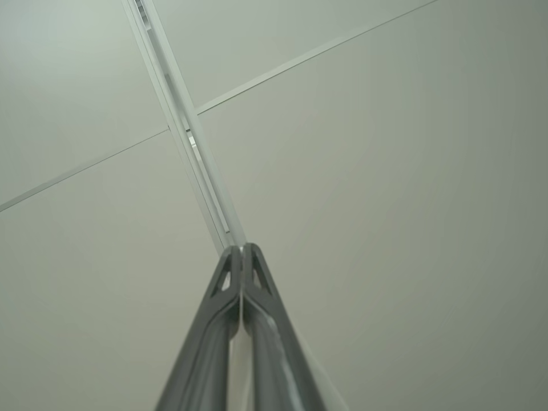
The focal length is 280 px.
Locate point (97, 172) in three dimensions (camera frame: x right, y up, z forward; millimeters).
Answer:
(-401, 76, 593)

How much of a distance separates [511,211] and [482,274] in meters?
0.140

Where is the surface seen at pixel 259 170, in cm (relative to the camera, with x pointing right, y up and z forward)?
(-3.3, 7.4, 60.8)

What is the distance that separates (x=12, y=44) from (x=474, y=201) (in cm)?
109.0

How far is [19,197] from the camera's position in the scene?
582mm

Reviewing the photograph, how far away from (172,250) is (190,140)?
23.2 centimetres

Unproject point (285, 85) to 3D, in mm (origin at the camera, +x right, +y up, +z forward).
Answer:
(22, 259, 611)

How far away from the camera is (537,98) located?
60.7cm

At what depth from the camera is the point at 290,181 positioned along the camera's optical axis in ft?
2.009

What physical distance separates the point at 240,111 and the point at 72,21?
0.448 meters

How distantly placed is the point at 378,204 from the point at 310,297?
244 millimetres

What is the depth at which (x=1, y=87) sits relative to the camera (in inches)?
22.49

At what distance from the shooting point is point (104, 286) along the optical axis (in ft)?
1.860

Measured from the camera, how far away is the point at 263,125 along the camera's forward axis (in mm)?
615

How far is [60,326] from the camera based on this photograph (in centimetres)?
58.1

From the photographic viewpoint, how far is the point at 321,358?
611mm

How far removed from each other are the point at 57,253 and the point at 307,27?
72.1cm

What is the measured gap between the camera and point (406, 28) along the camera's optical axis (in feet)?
2.040
